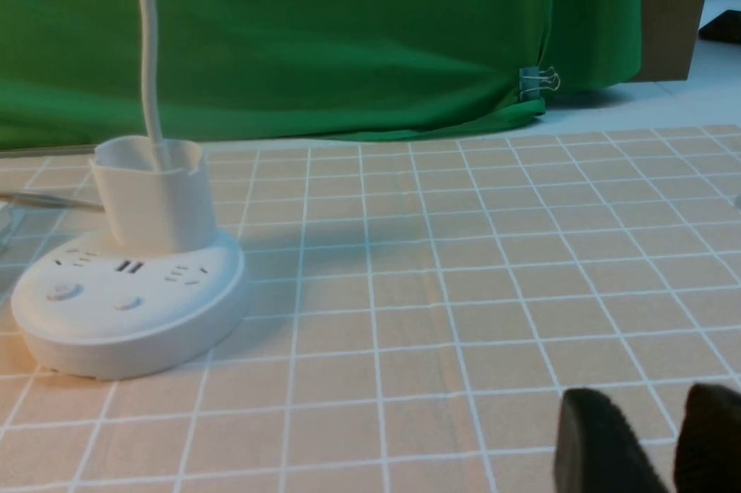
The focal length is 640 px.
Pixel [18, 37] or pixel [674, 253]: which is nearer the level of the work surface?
Pixel [674, 253]
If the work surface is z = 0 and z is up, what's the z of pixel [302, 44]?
86 mm
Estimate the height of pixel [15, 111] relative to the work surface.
39 mm
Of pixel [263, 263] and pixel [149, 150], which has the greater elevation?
Pixel [149, 150]
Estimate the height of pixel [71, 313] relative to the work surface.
30 mm
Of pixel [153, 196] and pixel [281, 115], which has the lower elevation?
Pixel [281, 115]
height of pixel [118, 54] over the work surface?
82 mm
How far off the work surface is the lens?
252 mm
